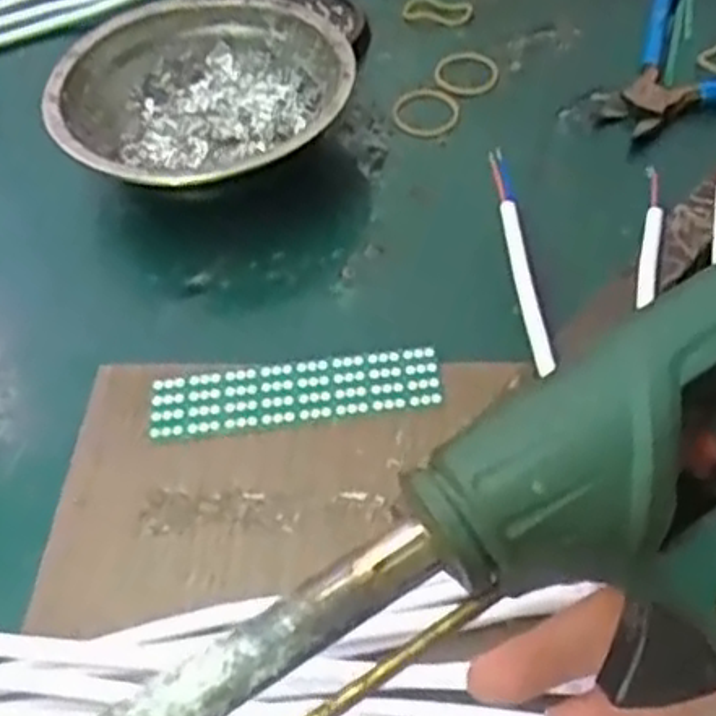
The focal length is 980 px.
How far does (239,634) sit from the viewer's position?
0.184 metres

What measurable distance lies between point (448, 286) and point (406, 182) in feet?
0.188

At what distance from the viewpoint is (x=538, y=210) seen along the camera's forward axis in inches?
16.24

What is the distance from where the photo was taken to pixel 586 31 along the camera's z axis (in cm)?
46.7

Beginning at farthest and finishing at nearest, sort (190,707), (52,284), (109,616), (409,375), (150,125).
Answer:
1. (150,125)
2. (52,284)
3. (409,375)
4. (109,616)
5. (190,707)

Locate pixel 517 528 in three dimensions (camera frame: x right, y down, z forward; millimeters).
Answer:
(30, 32, 181)

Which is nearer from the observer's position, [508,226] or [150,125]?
[508,226]

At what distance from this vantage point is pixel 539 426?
0.608 ft

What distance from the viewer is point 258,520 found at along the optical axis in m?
0.322

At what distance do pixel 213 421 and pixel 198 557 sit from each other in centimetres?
5.2

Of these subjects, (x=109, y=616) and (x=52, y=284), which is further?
(x=52, y=284)

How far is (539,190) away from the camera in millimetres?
419

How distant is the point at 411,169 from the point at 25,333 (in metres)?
0.174

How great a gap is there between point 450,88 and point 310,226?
104 mm

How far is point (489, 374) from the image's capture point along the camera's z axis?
348mm

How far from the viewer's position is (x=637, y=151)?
418mm

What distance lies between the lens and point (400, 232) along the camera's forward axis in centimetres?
41.3

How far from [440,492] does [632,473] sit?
0.118 feet

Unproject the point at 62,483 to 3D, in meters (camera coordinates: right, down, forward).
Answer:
(-0.100, 0.042, 0.341)

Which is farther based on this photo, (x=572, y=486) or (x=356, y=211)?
(x=356, y=211)

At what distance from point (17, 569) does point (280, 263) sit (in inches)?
6.06

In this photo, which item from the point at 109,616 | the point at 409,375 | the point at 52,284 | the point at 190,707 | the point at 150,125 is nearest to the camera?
the point at 190,707

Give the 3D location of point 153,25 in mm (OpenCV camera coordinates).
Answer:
(-93, -151, 451)
